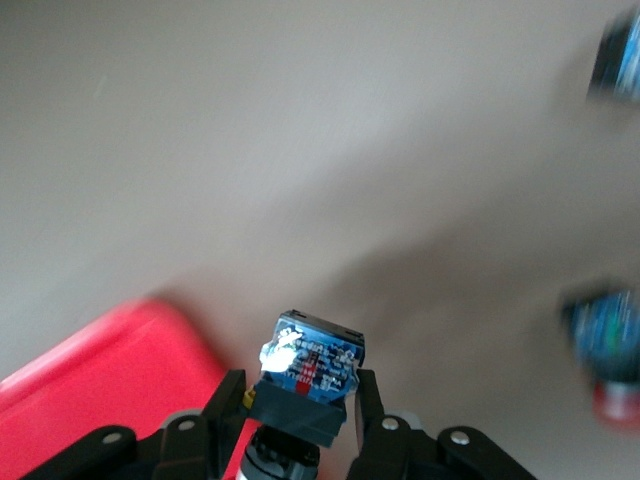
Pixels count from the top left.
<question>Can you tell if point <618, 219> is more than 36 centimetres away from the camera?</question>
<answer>no</answer>
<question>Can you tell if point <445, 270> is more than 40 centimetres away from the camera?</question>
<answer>no</answer>
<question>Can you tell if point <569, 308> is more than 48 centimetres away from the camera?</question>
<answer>no</answer>
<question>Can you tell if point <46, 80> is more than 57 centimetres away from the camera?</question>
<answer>no</answer>
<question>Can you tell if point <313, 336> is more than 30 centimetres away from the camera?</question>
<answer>no</answer>
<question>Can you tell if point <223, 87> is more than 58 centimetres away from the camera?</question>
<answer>no</answer>
